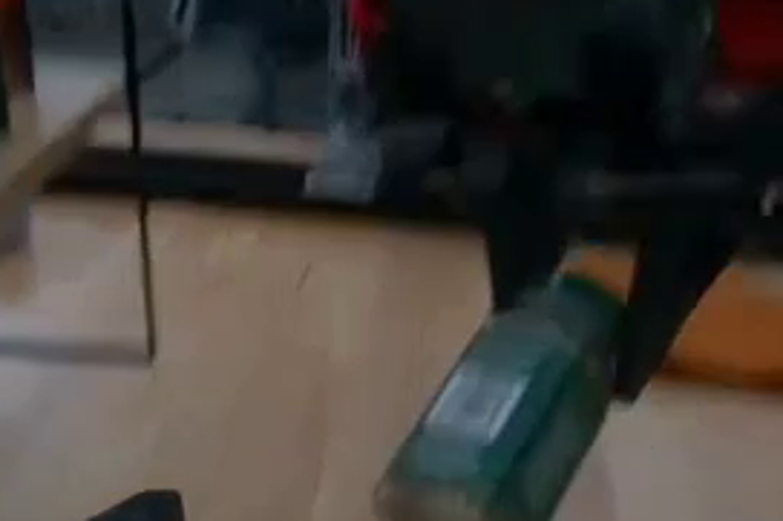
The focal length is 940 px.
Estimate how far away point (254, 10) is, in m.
3.375
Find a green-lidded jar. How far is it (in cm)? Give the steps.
Pixel: (499, 438)
Edges: (444, 381), (582, 460)
Size in the image = √((582 - 444)² + (460 - 381)²) = 159 px
True size ≈ 5.2 cm
Depth = focal length × true size / size in the image = 940 × 5.2 / 159 = 30.7 cm
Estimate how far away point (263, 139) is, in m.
0.796
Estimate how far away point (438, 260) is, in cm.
63.4
